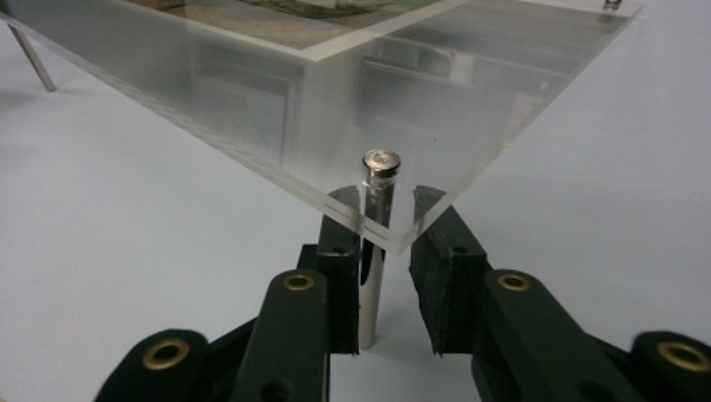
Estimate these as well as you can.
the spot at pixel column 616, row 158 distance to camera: 16 centimeters
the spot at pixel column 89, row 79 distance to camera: 26 centimeters
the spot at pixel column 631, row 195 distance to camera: 15 centimeters
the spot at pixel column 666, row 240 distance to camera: 13 centimeters
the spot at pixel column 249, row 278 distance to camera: 14 centimeters
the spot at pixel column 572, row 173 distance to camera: 16 centimeters
